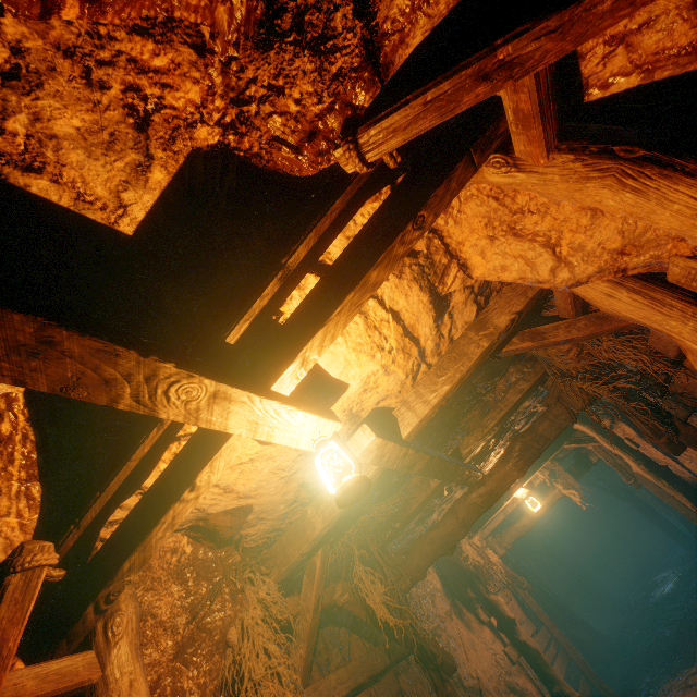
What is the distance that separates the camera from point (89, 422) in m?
1.98

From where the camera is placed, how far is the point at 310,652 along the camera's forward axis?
3.55 meters

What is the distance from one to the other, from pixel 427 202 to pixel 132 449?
2051 mm

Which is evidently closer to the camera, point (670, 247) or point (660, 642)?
point (670, 247)

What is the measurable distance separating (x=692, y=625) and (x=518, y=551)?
564 centimetres

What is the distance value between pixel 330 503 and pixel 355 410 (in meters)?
1.01

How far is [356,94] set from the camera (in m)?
1.41

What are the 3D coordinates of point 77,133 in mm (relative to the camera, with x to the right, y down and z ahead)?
(-990, -787, 1274)

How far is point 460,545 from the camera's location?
7793 mm

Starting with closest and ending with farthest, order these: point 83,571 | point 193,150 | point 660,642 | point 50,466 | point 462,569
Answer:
point 193,150 < point 50,466 < point 83,571 < point 462,569 < point 660,642

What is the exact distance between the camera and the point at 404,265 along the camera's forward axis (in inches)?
104

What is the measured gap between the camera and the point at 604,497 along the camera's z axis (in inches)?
766

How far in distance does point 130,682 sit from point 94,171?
3012 mm

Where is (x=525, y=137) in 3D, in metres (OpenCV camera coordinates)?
(0.87, -1.03, 1.71)

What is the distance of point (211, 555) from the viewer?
10.6ft

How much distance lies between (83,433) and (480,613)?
810 centimetres

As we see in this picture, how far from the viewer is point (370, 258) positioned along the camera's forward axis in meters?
1.86

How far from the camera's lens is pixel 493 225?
251 centimetres

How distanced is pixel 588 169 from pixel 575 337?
6.45ft

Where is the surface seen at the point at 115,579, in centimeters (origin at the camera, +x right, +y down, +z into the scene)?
(-142, 142, 213)

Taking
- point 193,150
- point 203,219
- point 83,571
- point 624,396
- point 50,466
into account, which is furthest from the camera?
point 624,396

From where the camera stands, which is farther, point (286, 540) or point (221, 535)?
point (286, 540)
